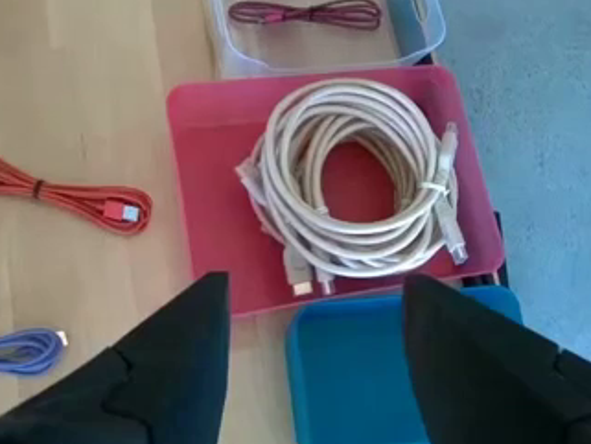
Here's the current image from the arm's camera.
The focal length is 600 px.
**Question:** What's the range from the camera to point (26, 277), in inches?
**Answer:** approx. 18.1 in

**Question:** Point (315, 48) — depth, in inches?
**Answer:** approx. 22.6 in

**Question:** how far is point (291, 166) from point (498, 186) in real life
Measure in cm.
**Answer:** approx. 125.0 cm

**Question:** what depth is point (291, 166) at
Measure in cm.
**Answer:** approx. 45.9 cm

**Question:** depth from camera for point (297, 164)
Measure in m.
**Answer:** approx. 0.469 m

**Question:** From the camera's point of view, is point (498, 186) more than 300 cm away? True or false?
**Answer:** false

